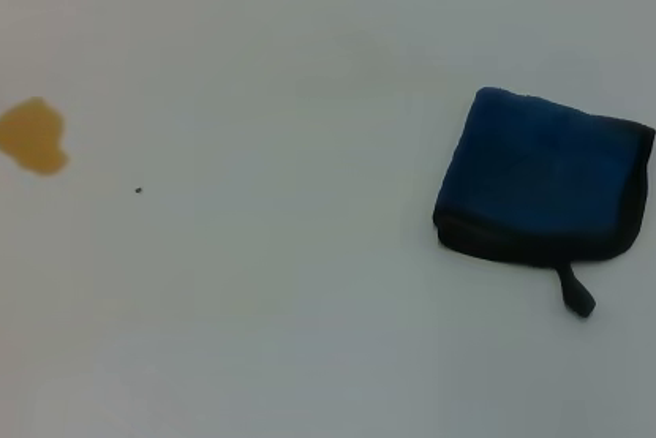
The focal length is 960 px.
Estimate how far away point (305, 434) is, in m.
0.503
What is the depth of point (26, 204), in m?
0.580
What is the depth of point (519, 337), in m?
0.533
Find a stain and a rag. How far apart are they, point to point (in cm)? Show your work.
Stain: at (21, 135), depth ≈ 60.8 cm
Rag: at (547, 195), depth ≈ 56.2 cm
Difference in the image plane ≈ 32.6 cm
Depth difference = 60.8 − 56.2 = 4.6 cm
Straight-line distance = √(difference in the image plane² + depth difference²) = √(32.6² + 4.6²) = 32.9 cm
